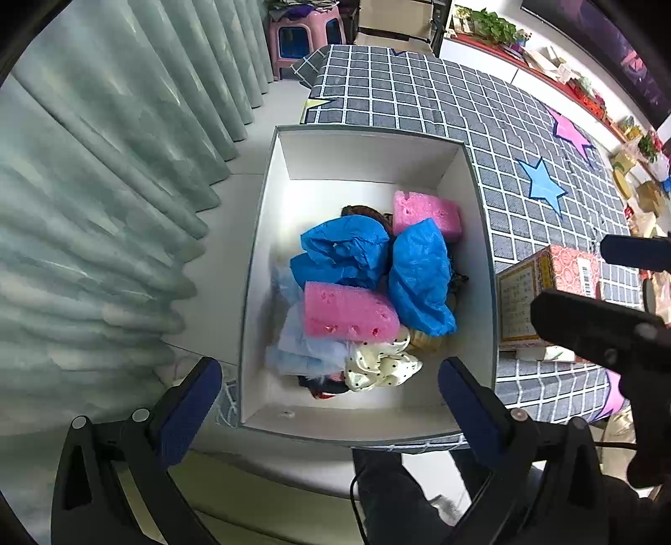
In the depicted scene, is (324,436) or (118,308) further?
(118,308)

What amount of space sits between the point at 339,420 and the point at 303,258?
0.149 meters

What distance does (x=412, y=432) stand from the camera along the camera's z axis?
17.3 cm

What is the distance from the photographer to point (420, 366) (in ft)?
0.725

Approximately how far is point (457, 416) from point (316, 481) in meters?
0.820

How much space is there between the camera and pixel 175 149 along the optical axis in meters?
0.613

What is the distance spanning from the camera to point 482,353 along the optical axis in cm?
18.8

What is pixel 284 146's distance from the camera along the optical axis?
0.256m

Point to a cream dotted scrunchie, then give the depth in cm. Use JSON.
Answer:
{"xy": [379, 364], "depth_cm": 21.9}

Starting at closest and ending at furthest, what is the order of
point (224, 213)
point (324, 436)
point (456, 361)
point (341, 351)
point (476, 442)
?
point (476, 442)
point (456, 361)
point (324, 436)
point (341, 351)
point (224, 213)

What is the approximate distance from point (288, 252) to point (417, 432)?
0.756ft

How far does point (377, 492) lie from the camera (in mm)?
329

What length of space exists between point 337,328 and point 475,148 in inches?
14.93

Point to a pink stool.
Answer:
(300, 33)

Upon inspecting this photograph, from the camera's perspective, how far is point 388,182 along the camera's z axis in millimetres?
313

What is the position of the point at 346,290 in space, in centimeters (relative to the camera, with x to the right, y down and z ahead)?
(1.4, 0.3, 20.2)

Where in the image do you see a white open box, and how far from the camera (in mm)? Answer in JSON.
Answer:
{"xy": [268, 234], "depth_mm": 241}

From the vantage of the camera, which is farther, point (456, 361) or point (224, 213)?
point (224, 213)

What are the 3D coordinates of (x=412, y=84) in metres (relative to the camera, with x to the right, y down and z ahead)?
(0.160, -0.390, 0.365)

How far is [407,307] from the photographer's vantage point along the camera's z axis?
7.37 inches

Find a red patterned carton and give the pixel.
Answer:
[545, 289]
